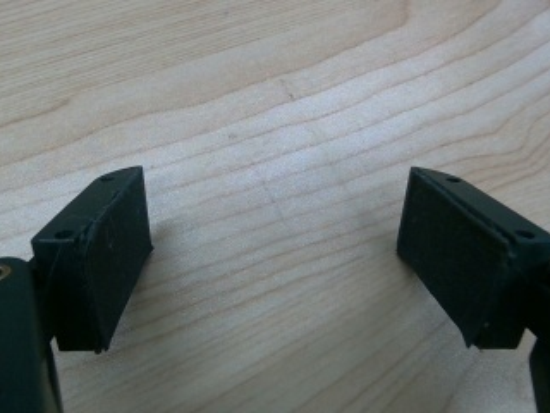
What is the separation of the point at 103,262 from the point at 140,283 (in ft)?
0.097

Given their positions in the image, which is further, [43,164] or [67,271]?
[43,164]

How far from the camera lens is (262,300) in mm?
98

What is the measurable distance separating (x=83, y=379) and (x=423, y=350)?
0.084 metres

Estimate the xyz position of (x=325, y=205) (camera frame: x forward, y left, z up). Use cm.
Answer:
(11.1, -1.5, 0.0)

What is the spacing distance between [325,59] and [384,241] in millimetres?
69

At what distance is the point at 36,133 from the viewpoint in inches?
4.50

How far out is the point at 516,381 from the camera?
93mm

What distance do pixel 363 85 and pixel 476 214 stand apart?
0.241 feet

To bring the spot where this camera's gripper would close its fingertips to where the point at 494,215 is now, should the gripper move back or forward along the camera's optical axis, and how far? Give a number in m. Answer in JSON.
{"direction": "back", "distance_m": 0.037}

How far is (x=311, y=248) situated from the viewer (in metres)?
0.105

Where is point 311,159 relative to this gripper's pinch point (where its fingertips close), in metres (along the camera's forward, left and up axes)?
(0.009, -0.013, 0.010)

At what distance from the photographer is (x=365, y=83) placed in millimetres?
131

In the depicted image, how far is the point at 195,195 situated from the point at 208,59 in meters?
0.054

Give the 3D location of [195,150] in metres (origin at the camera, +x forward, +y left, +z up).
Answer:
(0.116, 0.025, 0.018)

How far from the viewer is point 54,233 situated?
0.064 m

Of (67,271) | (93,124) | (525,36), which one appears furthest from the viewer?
(525,36)

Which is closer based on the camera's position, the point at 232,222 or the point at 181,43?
the point at 232,222

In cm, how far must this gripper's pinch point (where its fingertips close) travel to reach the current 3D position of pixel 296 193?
0.9

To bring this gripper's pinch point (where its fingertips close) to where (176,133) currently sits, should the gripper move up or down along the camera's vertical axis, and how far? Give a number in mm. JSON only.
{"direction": "up", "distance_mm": 19}

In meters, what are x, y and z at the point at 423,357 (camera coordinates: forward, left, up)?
(0.095, -0.037, -0.037)

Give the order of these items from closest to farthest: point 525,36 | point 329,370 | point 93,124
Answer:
point 329,370 → point 93,124 → point 525,36

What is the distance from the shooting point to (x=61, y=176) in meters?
0.109

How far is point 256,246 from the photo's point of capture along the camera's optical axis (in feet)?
0.342

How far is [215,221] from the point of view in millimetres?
107

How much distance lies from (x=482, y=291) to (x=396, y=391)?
0.122 feet

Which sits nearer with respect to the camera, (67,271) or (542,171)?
(67,271)
